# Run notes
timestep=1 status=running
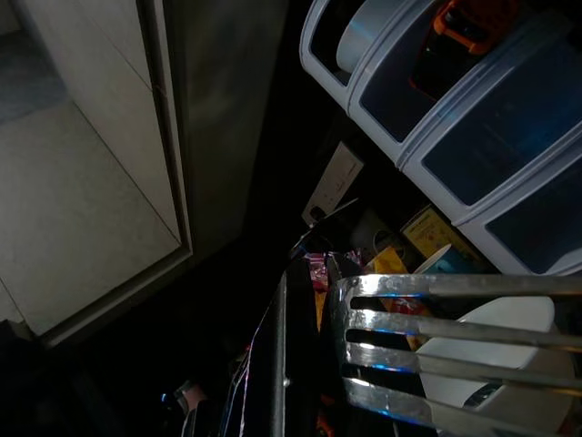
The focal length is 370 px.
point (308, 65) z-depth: 53 centimeters
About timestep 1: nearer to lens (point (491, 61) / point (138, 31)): point (491, 61)
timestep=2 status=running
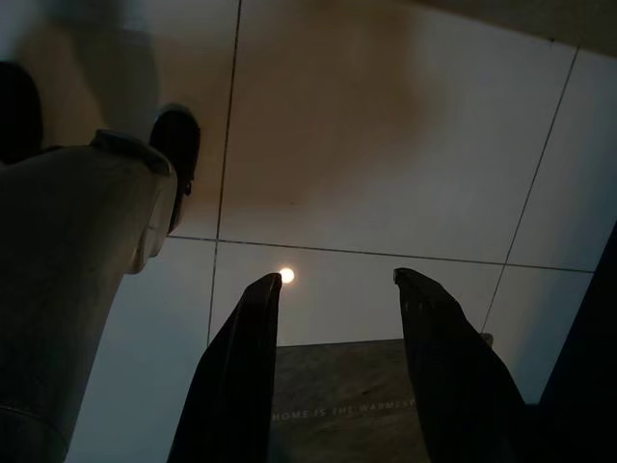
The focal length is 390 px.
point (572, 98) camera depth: 69 centimeters
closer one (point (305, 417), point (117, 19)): point (117, 19)
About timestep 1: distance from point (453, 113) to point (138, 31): 53 centimeters
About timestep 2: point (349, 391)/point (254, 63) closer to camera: point (254, 63)
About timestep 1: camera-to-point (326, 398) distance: 6 centimeters
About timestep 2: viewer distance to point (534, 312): 85 centimeters
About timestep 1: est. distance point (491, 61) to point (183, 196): 87 centimeters
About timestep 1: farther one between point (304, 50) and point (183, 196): point (183, 196)
